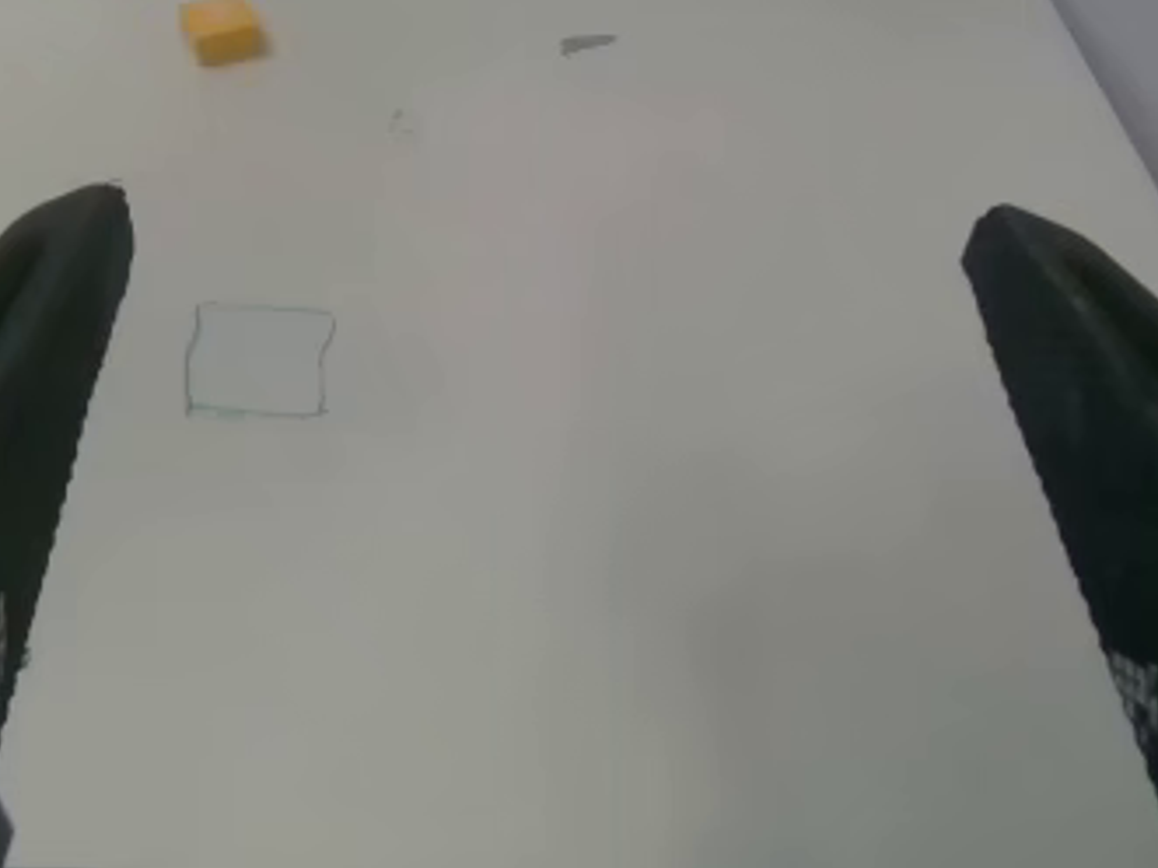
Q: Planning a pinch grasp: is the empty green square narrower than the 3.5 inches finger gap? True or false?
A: True
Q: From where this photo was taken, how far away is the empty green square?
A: Close to 15.7 inches.
